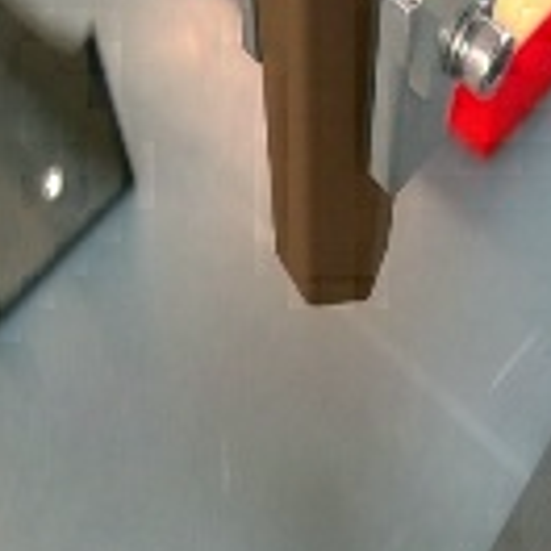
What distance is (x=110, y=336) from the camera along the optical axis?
0.967 feet

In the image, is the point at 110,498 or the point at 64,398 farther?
the point at 64,398

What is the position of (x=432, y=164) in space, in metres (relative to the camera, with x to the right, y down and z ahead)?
(0.079, -0.042, 0.321)

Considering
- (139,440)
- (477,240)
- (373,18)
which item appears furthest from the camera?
(477,240)

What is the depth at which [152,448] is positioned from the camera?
0.270 metres

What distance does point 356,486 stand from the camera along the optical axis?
0.255 metres

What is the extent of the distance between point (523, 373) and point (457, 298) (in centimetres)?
3.7

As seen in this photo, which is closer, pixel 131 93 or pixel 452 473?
pixel 452 473

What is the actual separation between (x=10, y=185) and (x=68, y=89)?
0.051 meters

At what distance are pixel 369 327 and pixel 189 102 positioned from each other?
0.468 ft

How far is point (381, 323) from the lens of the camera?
285 millimetres

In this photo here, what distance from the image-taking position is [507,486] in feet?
0.821

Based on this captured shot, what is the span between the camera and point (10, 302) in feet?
0.988

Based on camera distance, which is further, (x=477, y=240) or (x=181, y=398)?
(x=477, y=240)

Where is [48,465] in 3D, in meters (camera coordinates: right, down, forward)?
(-0.091, 0.057, 0.271)

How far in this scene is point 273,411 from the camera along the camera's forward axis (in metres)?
0.272

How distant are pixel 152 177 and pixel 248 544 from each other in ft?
0.491

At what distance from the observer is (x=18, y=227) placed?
31.7 cm

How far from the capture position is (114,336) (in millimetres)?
295

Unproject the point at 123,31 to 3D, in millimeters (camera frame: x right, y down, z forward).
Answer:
(-91, -109, 386)

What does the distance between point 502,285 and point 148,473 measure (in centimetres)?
16.3

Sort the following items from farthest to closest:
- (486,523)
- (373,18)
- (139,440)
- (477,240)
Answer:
(477,240) → (139,440) → (486,523) → (373,18)

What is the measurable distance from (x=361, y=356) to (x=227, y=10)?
0.193m
